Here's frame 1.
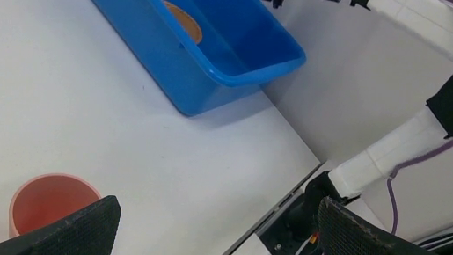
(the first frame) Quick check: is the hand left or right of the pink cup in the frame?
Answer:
right
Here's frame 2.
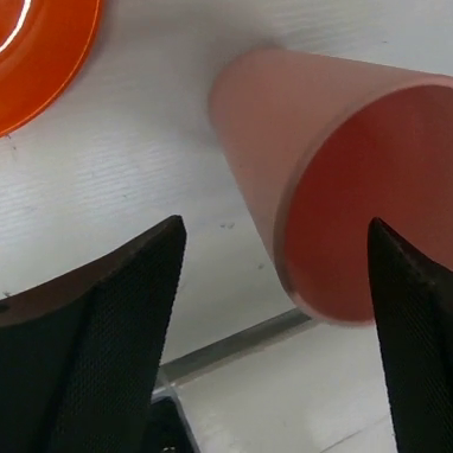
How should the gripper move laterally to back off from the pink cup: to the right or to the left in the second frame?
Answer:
left
